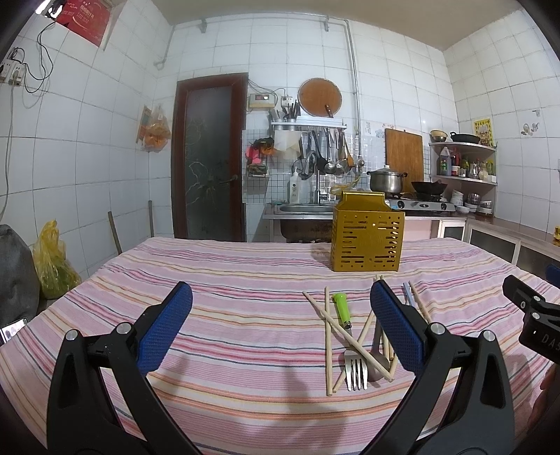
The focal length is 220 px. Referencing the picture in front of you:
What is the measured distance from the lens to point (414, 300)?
0.293 meters

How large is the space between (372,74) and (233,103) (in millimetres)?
1308

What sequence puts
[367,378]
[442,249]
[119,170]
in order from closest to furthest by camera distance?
[367,378] → [442,249] → [119,170]

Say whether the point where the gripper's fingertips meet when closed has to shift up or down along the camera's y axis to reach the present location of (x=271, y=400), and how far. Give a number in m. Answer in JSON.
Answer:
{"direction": "down", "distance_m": 0.123}

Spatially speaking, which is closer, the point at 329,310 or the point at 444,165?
the point at 329,310

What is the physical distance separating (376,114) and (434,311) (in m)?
1.849

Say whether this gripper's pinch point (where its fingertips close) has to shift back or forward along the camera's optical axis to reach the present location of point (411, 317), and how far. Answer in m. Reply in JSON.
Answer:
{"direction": "back", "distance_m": 0.061}

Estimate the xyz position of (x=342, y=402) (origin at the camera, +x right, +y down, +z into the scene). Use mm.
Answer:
(55, 160, 137)

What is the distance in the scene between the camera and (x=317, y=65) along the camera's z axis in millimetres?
1511

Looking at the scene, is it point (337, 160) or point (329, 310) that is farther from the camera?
point (337, 160)

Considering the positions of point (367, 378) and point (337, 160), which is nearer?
point (367, 378)

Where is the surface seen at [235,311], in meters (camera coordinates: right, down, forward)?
(-0.065, 0.128, 0.289)

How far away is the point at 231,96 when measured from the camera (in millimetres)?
1554

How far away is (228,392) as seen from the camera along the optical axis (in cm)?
15.0

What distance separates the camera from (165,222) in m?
1.750

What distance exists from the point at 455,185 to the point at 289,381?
2387mm

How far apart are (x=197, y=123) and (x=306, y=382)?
1.902 meters

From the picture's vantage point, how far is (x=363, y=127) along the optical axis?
162.5 cm

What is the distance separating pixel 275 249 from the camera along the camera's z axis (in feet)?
1.835

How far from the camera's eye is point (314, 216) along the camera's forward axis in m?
1.158

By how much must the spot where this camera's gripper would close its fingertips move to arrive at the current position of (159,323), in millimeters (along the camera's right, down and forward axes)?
(-48, 5, -61)

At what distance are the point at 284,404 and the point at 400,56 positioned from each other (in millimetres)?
2638

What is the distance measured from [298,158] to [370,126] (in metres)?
0.728

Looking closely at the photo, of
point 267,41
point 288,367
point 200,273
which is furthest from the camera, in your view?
point 267,41

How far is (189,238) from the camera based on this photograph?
1.805 m

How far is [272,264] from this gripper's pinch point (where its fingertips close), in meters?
0.337

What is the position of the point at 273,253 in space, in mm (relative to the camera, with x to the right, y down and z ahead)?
(-17, 74, 529)
